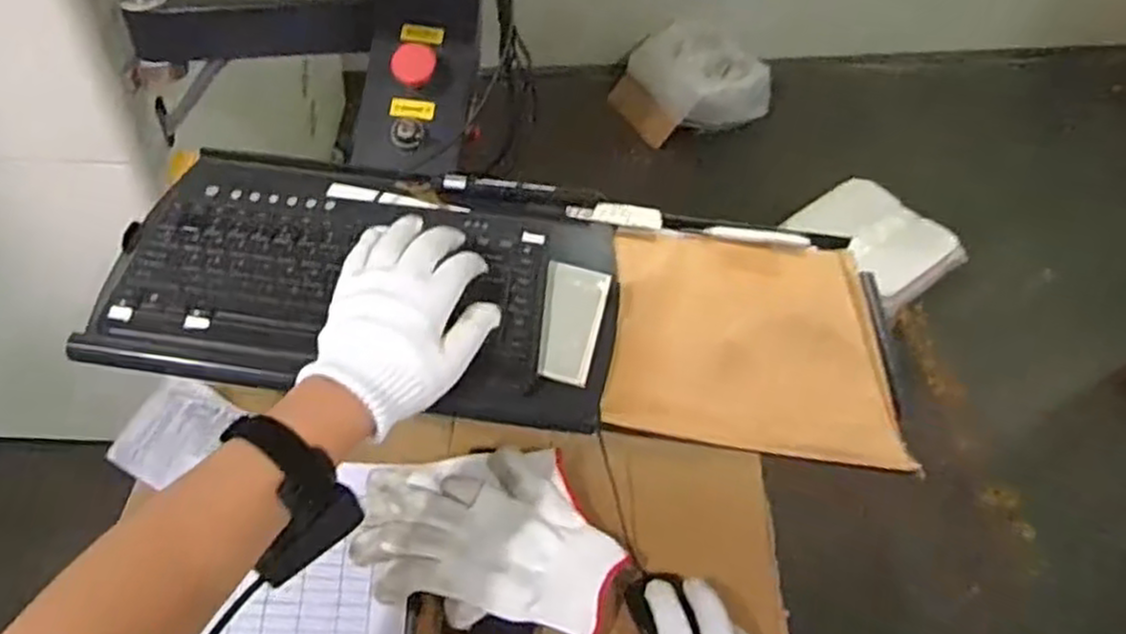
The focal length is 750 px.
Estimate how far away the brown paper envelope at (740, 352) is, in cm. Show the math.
Endpoints: (601, 420), (909, 454)
Physical size: about 23.7 cm
Size in the image = sqrt((909 - 601)^2 + (454 - 420)^2) = 310 px
Distance = focal length * physical size / size in the image = 750 * 23.7 / 310 = 57.3 cm
